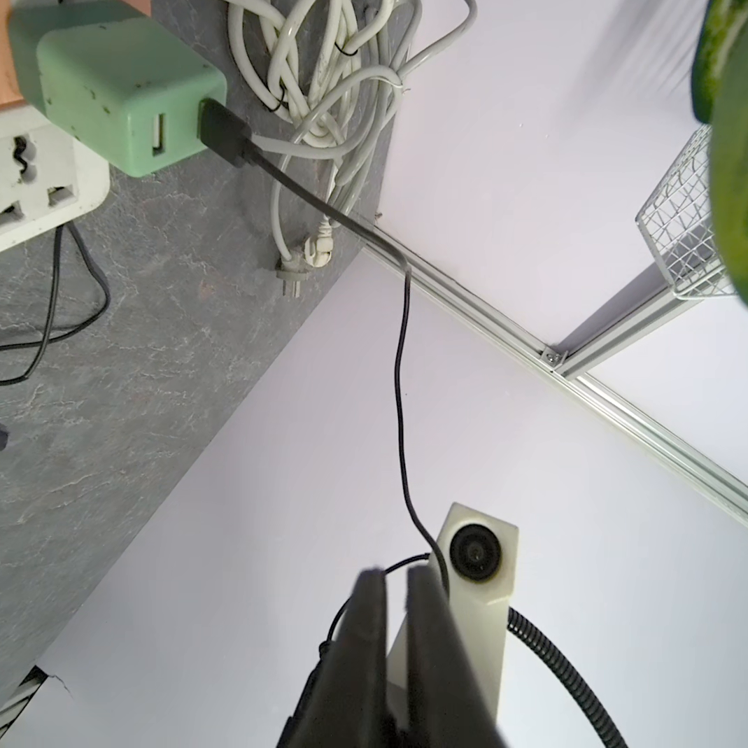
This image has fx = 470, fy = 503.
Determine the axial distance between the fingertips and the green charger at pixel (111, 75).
Roughly 8.0 cm.
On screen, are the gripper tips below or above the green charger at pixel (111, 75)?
Below.
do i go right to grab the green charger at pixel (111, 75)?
no
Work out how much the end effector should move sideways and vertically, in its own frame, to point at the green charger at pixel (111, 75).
Left: 7.4 cm, up: 8.6 cm.
